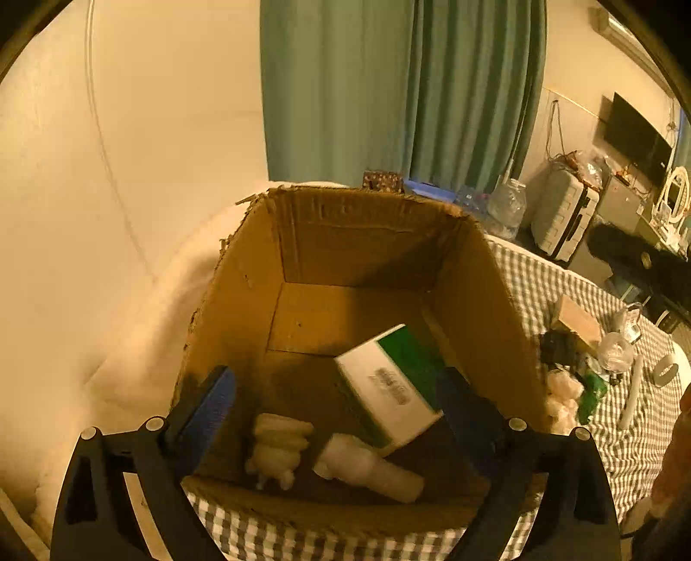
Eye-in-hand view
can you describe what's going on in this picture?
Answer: a gripper is held over an open box with a few items inside, sitting on a checkered cloth. more odds and ends are scattered on the cloth to the right. behind it there are curtains, a suitcase and a dark screen on the wall.
Say which is more distant from the camera: the open cardboard box seen at (488, 294) or the green curtain seen at (388, 86).
Answer: green curtain
How far away from the viewer does pixel (179, 244) sit in cm? Digits only.
Answer: 36.7
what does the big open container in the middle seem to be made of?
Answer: it looks like it's made of brown cardboard.
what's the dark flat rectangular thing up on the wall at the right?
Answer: it looks like a tv or monitor screen.
